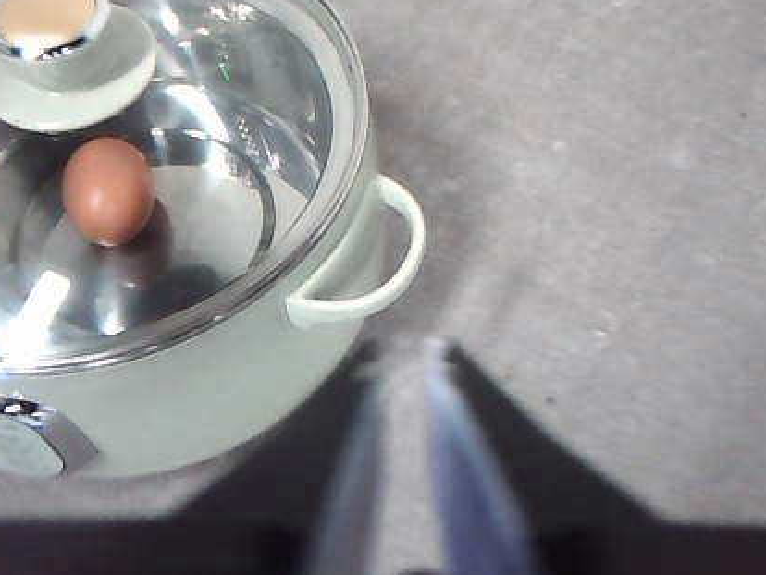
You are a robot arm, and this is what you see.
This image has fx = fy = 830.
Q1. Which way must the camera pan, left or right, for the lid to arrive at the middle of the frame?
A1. Left

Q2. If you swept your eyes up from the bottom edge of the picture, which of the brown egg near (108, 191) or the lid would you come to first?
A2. The lid

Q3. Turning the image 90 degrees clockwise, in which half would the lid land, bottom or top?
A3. Top

